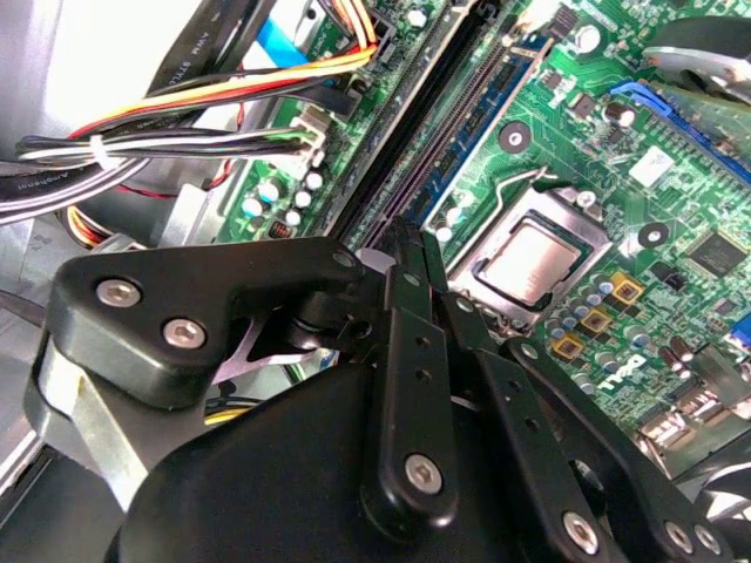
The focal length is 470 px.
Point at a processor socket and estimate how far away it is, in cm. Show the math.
Position in the image: (530, 257)
Opposite edges: (486, 304), (576, 209)
Size in the image = √((576 − 486)² + (304 − 209)²) = 131 px
Physical size ≈ 5.5 cm
Distance from the camera = focal length × physical size / size in the image = 470 × 5.5 / 131 = 19.7 cm
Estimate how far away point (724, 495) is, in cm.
18.5
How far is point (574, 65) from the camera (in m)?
0.16
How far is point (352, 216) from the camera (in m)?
0.19
